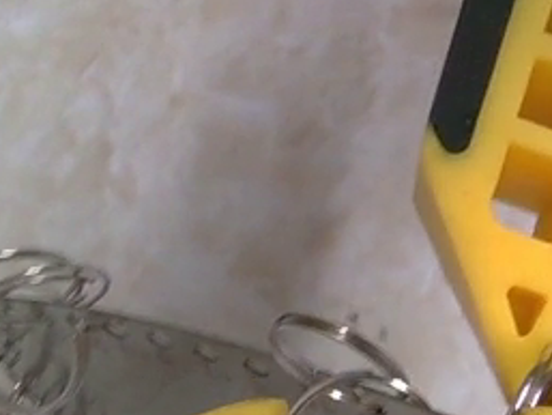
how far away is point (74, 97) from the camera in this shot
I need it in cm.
roughly 53.4 centimetres
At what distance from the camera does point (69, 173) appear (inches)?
roughly 19.6 inches
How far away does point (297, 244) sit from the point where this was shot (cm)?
roughly 44.4 centimetres
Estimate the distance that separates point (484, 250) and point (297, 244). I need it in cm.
roughly 34.2 centimetres
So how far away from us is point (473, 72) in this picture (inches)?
roughly 3.9 inches
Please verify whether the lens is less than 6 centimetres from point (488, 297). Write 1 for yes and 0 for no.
0
